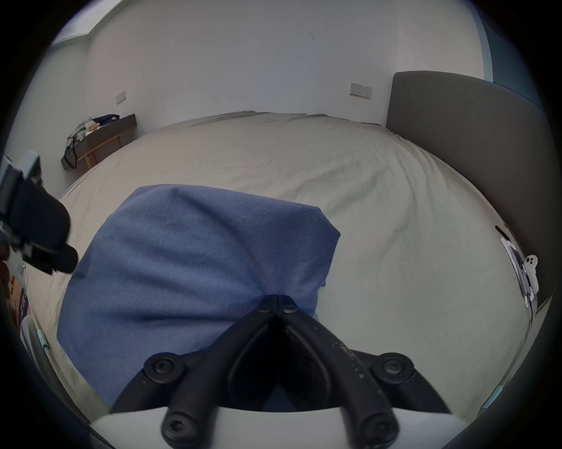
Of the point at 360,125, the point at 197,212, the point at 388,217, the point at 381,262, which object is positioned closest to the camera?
the point at 197,212

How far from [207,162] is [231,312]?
0.317 metres

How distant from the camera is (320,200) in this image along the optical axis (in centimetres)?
21.6

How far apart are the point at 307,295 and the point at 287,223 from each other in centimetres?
5.5

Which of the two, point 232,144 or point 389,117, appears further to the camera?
point 389,117

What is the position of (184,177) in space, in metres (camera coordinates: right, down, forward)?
(-0.184, -0.091, 0.272)

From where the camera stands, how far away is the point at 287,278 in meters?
0.113

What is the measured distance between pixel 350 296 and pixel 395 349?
62mm

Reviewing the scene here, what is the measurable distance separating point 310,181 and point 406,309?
21.6cm

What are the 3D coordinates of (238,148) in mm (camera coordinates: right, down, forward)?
(-108, -193, 379)

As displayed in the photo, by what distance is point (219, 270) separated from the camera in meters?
0.106

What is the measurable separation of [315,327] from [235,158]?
33.8cm

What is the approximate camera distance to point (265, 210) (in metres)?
0.105

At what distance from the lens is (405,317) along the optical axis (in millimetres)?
101

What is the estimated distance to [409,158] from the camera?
0.425 m

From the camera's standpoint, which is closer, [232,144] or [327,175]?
[327,175]

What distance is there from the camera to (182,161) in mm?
336

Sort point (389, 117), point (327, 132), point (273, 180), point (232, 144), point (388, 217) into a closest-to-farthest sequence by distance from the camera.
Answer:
1. point (388, 217)
2. point (273, 180)
3. point (232, 144)
4. point (327, 132)
5. point (389, 117)

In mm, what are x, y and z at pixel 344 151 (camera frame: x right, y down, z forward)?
(162, -191, 383)

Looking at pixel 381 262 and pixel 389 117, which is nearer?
pixel 381 262

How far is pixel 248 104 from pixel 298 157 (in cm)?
105.4

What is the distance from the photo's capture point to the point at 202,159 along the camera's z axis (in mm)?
335

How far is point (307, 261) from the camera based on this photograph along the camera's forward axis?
0.378 ft
